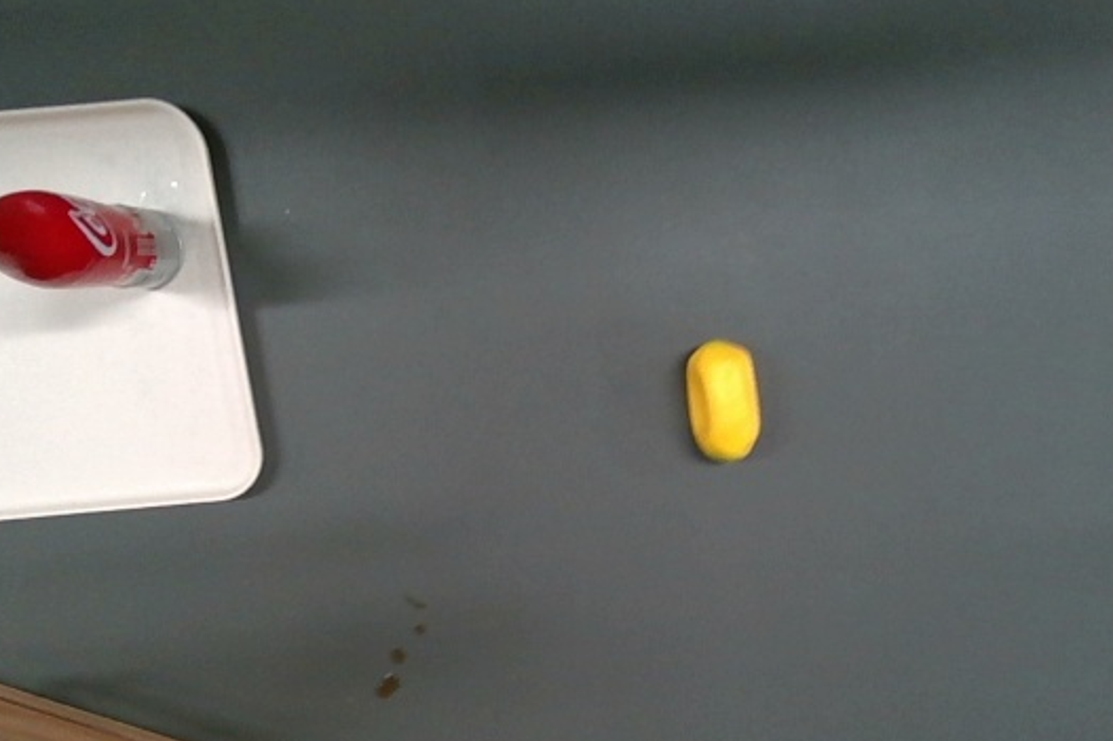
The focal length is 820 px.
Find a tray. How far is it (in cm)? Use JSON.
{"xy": [70, 402], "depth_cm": 56.6}
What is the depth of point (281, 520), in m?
0.590
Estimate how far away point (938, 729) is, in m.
0.646
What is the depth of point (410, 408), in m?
0.575
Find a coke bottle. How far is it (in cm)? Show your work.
Pixel: (47, 237)
Endpoints: (41, 191), (41, 286)
Size in pixels = 286 - 191 = 95 px
Real size ≈ 4.9 cm
Distance = focal length * real size / size in pixels = 820 * 4.9 / 95 = 42.3 cm
